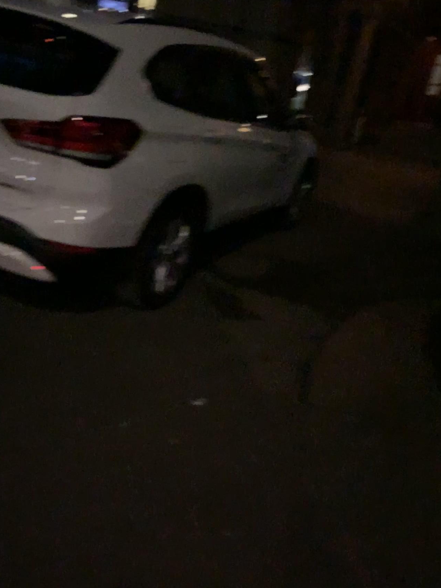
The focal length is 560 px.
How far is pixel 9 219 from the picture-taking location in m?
2.54

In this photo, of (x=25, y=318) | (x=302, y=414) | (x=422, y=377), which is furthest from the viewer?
(x=422, y=377)

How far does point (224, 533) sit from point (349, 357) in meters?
1.56

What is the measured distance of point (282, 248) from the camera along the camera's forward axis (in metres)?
4.71

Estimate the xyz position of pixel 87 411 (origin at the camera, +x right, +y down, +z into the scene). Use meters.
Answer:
(-0.52, 0.46, 2.19)

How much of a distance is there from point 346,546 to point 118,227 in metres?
1.61

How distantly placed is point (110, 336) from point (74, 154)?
900 millimetres

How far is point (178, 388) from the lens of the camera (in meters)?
2.49

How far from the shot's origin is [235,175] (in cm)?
341

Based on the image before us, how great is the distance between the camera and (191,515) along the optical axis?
5.97ft

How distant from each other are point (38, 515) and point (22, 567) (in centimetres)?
18

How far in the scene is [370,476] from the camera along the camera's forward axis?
7.21 feet

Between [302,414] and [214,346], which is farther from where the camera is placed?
[214,346]

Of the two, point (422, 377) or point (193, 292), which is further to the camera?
point (193, 292)

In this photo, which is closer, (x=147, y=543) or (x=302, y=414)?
(x=147, y=543)

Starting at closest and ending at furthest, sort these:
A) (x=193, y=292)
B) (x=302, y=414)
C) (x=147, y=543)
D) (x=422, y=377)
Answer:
(x=147, y=543) < (x=302, y=414) < (x=422, y=377) < (x=193, y=292)

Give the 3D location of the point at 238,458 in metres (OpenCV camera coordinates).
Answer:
(0.07, 0.63, 2.14)

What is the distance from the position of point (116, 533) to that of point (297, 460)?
81 centimetres

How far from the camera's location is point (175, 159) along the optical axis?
9.09ft

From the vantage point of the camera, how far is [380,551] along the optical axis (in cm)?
186

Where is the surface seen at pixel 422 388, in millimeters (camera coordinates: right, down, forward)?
(1061, 495, 2948)

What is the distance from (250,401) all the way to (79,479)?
2.97ft

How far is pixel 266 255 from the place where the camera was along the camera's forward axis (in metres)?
4.44
